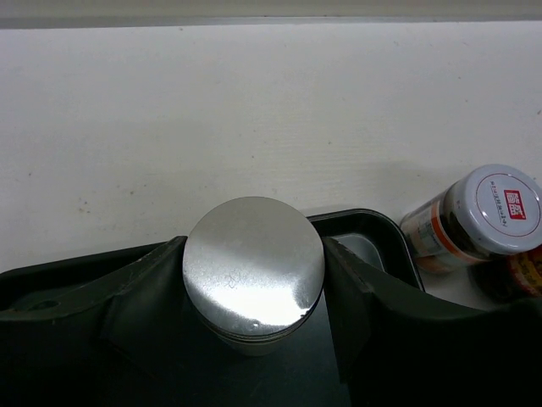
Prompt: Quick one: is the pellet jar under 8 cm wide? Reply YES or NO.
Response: YES.

